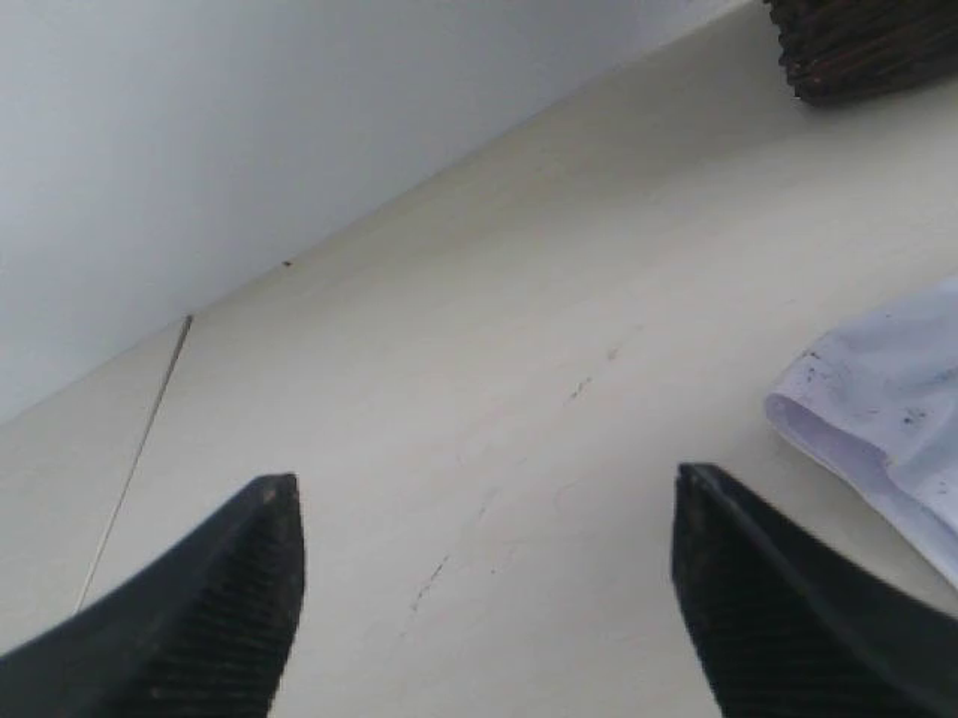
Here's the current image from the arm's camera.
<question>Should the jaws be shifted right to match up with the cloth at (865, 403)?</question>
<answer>yes</answer>
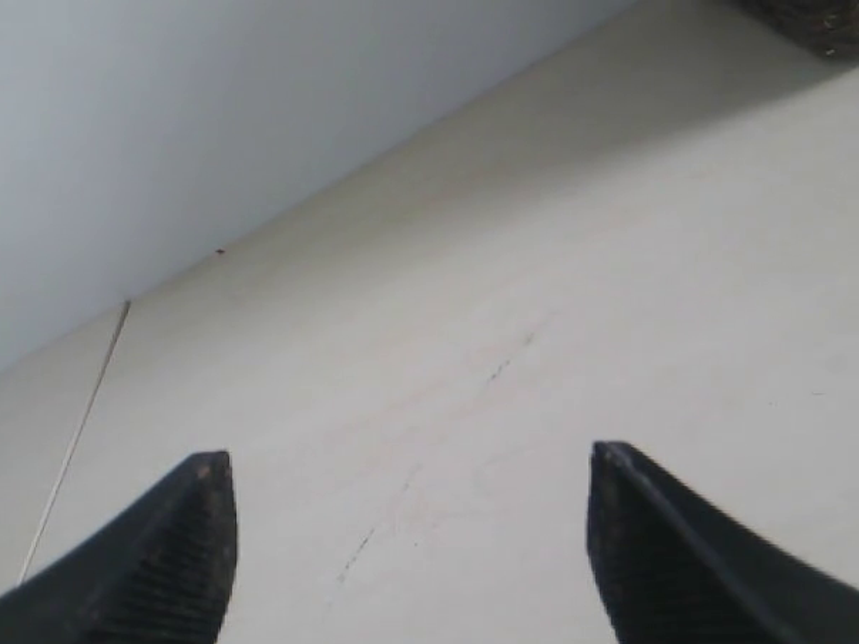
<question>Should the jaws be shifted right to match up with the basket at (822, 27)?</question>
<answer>yes</answer>
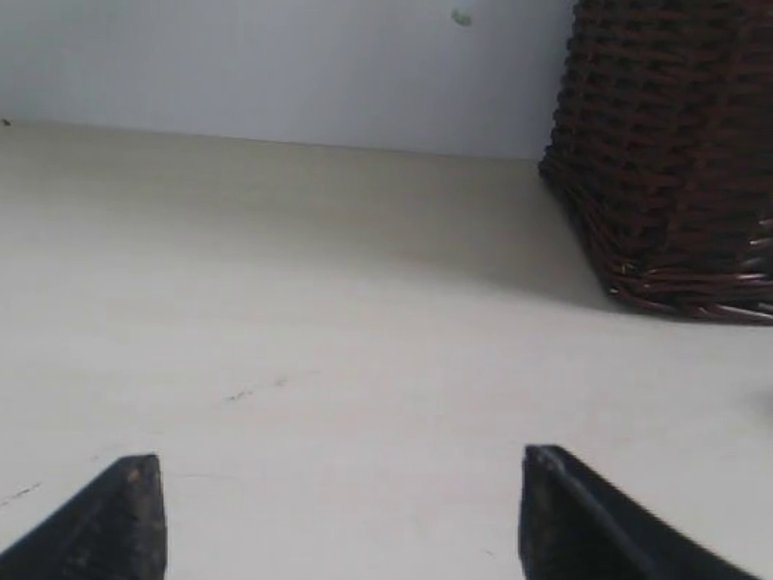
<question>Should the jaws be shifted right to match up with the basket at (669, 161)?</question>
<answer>yes</answer>
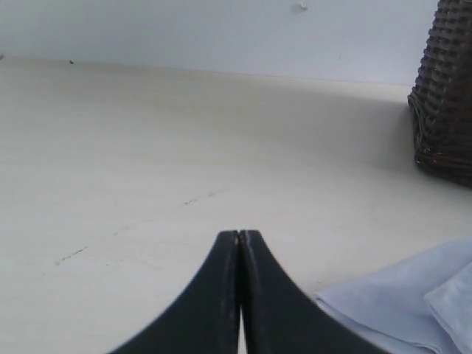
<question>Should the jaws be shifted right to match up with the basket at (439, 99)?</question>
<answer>yes</answer>
